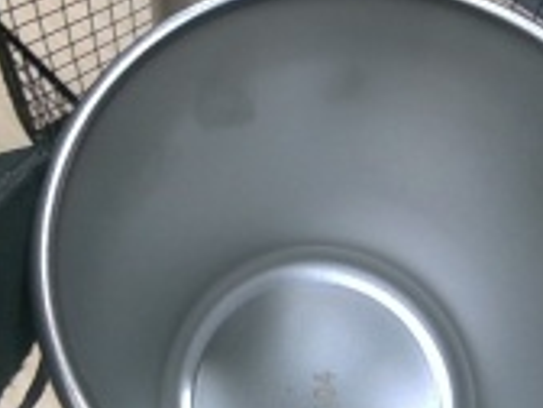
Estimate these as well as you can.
Question: Estimate the distance that separates the surface at x=192, y=189 and the open steel cup at x=334, y=163. No need to be exact.
Answer: 24 mm

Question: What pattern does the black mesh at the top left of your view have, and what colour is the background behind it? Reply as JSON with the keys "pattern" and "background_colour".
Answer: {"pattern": "grid", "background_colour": "beige"}

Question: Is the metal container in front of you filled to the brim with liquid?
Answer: No, the metal container looks empty, with its bare bottom in view.

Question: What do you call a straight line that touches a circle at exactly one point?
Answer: A tangent

Question: From the camera, how far is the open steel cup at x=334, y=163? No need to be exact.
Answer: 116 mm

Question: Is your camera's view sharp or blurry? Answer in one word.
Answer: Blurry

Question: Please verify whether the lens is less than 200 mm from the surface at x=256, y=98.
Answer: yes

